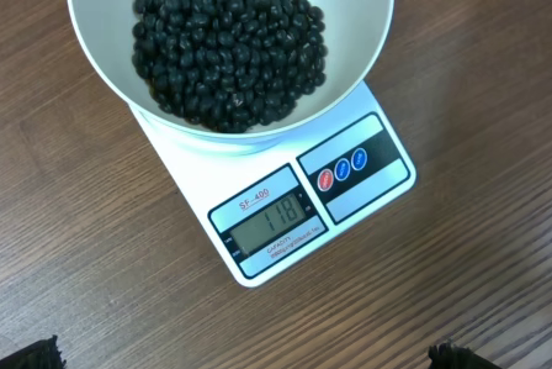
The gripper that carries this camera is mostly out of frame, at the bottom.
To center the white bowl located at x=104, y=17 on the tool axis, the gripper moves 87 millimetres to the left and 78 millimetres up.
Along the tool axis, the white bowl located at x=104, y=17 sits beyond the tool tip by 183 millimetres.
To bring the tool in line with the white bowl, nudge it left.
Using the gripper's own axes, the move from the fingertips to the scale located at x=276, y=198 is 14 millimetres to the right, 35 millimetres down and 187 millimetres forward.
